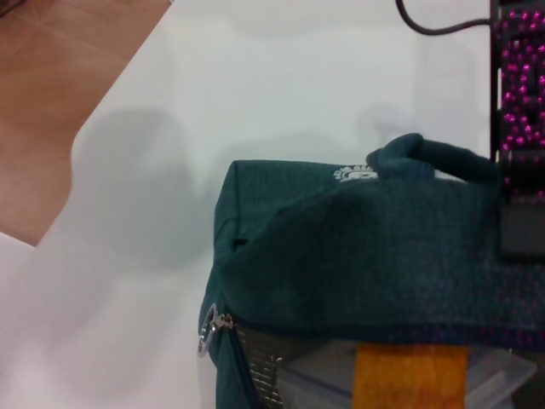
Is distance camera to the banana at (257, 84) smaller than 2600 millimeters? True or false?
no banana visible
Give the pixel coordinates of a brown floor.
(60, 77)
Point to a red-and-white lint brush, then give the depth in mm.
no red-and-white lint brush in this image
